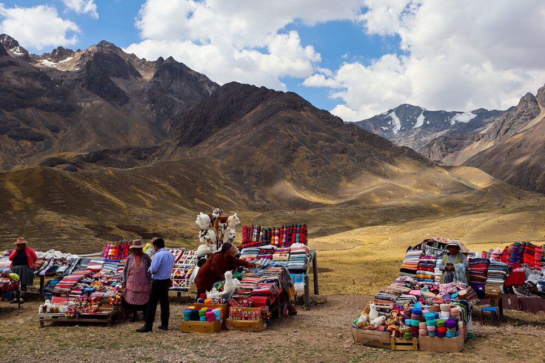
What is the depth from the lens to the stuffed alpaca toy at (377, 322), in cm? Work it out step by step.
Edges: (369, 324), (386, 317)
True size across the view ≈ 31.6 cm
Size in the image = √((386 − 369)² + (324 − 317)²) = 18 px
Focal length ≈ 430 px
Depth = focal length × true size ÷ size in the image = 430 × 31.6 ÷ 18 = 754.9 cm
